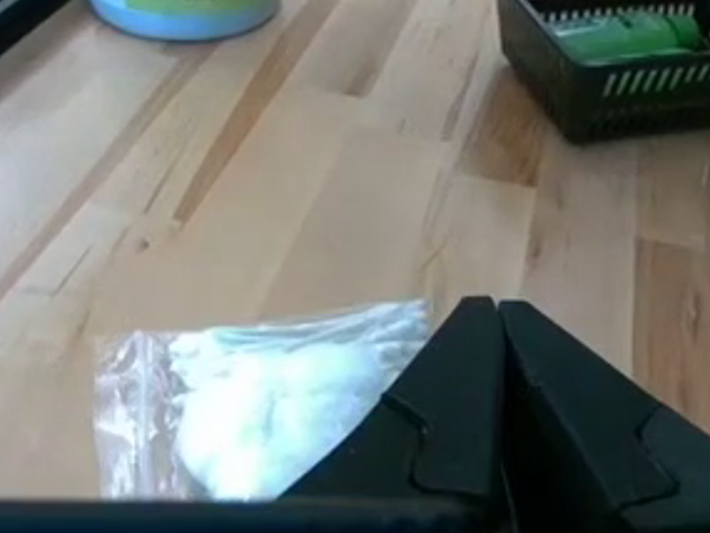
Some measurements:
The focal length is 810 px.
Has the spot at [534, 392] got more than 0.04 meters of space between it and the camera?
Yes.
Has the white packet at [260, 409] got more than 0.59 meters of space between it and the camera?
No.
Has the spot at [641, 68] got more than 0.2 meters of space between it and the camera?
Yes.
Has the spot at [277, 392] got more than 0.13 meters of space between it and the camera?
Yes.
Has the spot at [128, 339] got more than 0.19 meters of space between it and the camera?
Yes.
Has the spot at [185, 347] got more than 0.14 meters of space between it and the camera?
Yes.
